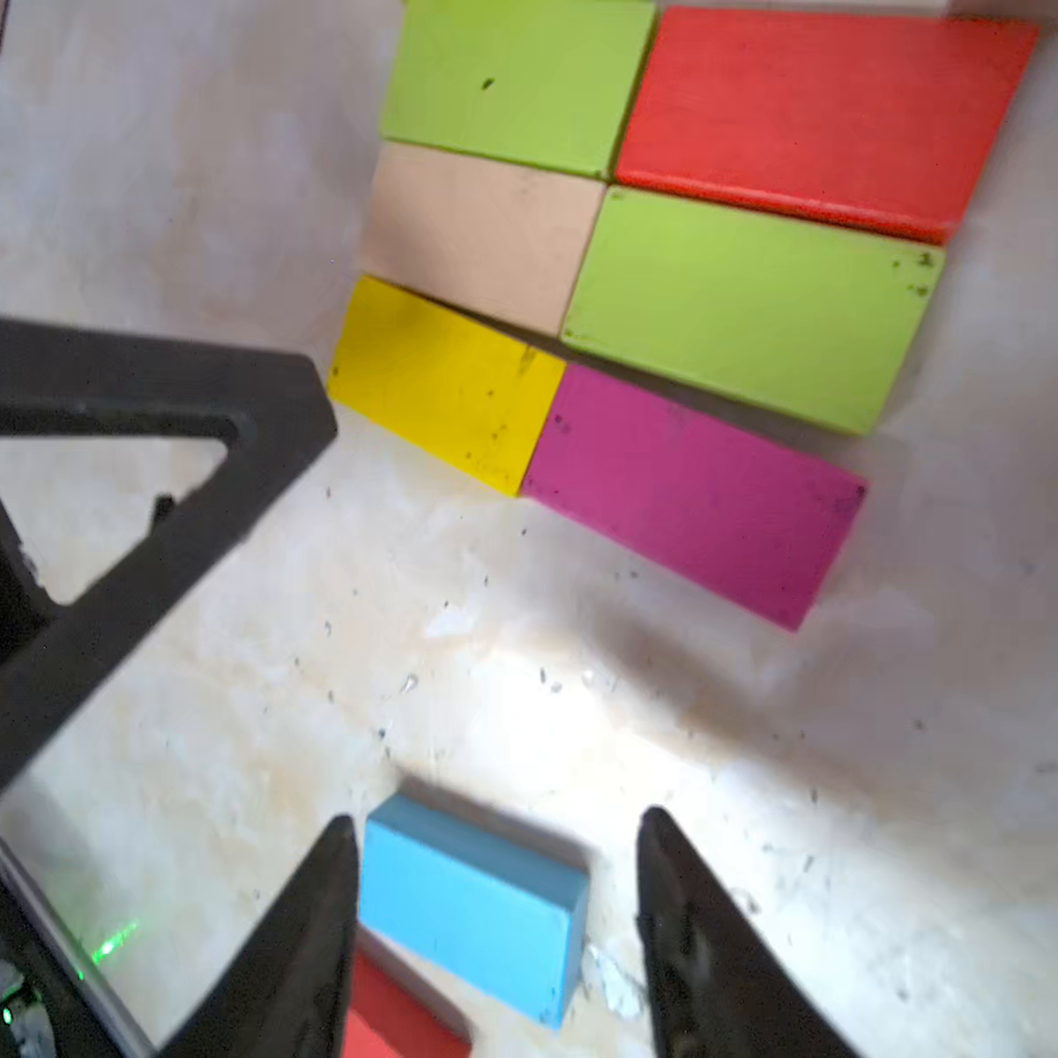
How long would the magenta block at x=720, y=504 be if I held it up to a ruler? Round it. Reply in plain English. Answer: I'd say 2 inches.
